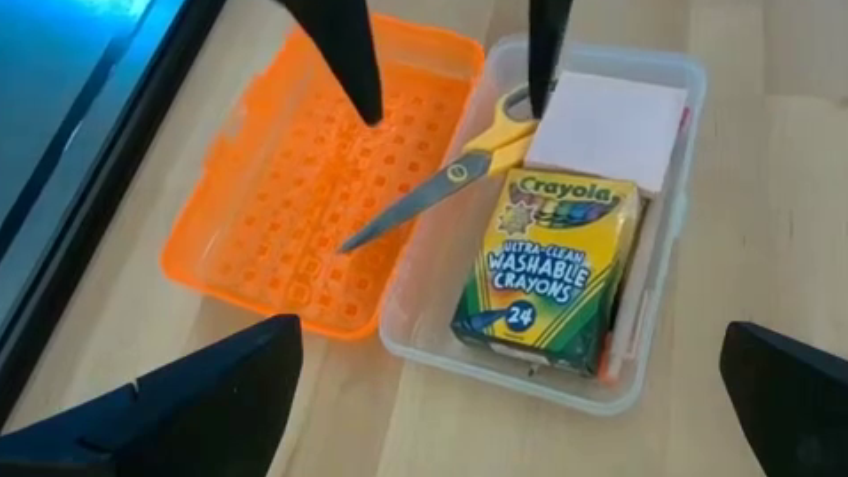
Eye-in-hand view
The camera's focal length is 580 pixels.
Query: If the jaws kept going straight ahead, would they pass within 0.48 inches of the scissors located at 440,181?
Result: No
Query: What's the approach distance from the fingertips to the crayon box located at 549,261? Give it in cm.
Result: 17.2
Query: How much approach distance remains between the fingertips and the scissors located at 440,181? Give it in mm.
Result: 213
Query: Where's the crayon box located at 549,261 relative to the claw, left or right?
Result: right
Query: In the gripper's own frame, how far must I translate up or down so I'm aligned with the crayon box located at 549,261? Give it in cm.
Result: down by 4.9
